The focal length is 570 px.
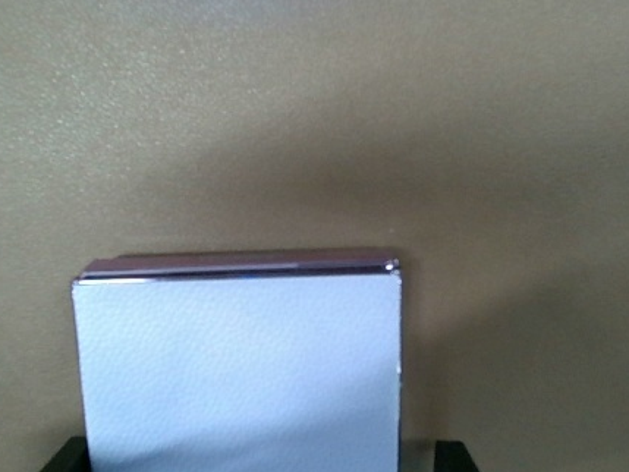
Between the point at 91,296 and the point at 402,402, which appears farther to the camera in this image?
the point at 402,402

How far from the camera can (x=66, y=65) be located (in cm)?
13.6

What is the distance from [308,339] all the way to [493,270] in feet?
0.17

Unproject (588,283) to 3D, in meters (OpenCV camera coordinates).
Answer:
(0.070, 0.012, 0.144)

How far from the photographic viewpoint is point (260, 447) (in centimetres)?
13.2

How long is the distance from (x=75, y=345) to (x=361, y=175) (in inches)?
3.39

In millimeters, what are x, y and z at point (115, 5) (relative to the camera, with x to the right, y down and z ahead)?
(-47, -54, 134)

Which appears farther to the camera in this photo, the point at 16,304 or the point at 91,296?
the point at 16,304

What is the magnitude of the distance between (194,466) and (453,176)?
0.09 m

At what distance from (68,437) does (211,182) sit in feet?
0.26

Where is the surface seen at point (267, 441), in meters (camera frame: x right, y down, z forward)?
(-0.011, 0.048, 0.132)

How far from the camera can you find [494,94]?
0.14 metres

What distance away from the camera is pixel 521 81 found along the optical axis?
13.7 centimetres

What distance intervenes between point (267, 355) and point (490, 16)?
95mm

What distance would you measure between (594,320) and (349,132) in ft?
0.26

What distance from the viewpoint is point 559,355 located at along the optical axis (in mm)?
147

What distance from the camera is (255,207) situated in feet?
0.46

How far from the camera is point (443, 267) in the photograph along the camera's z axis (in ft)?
0.47

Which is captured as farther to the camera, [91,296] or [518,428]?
[518,428]

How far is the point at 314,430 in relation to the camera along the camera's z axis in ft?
0.43

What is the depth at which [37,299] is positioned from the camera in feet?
0.47
